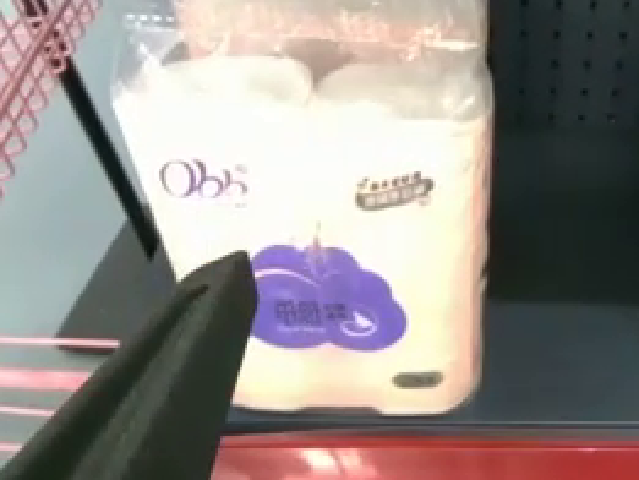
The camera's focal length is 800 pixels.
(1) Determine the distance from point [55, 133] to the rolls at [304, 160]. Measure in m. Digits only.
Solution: 1.268
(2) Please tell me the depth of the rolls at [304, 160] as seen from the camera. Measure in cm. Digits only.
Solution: 35.6
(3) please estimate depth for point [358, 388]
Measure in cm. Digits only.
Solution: 43.6
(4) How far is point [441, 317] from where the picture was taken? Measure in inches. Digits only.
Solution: 15.7
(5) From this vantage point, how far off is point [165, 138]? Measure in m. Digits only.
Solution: 0.369
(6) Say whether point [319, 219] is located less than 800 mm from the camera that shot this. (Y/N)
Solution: Y
